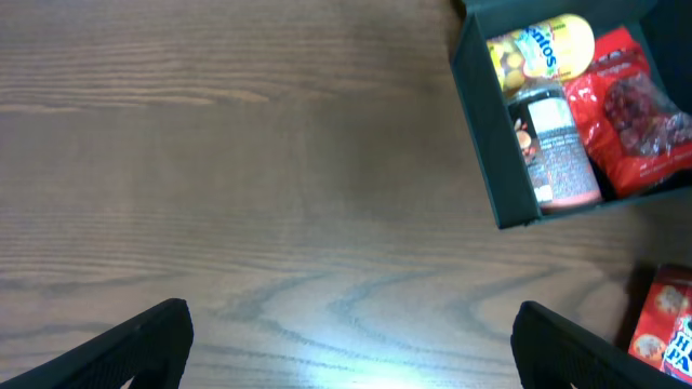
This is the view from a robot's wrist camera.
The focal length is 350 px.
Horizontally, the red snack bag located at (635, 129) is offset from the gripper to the right.
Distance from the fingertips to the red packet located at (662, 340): 317 mm.
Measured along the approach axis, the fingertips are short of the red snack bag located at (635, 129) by 213 mm.
